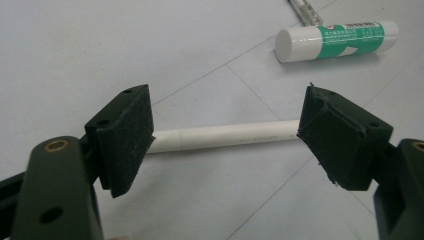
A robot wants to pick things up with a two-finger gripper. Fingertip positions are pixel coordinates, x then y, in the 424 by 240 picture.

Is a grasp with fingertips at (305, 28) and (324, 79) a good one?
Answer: Yes

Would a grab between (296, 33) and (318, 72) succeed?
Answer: Yes

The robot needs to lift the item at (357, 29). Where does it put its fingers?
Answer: [[324, 24], [348, 80]]

